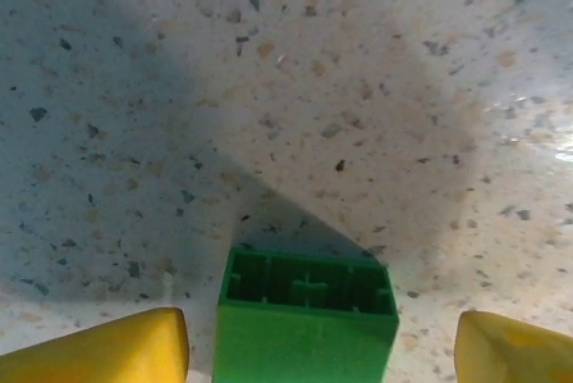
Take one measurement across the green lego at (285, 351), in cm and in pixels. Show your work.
Actual size: about 3.0 cm
Edges: (217, 346), (386, 360)
Size in the image = sqrt((386 - 217)^2 + (360 - 346)^2) = 170 px
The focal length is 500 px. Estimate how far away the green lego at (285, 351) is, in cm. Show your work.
Distance from the camera = focal length * actual size / size in the image = 500 * 3.0 / 170 = 8.8 cm
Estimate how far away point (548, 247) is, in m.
0.098
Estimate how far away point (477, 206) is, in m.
0.093
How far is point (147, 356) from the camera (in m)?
0.075
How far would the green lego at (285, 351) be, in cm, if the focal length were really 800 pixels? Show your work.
Distance from the camera = focal length * actual size / size in the image = 800 * 3.0 / 170 = 14.1 cm
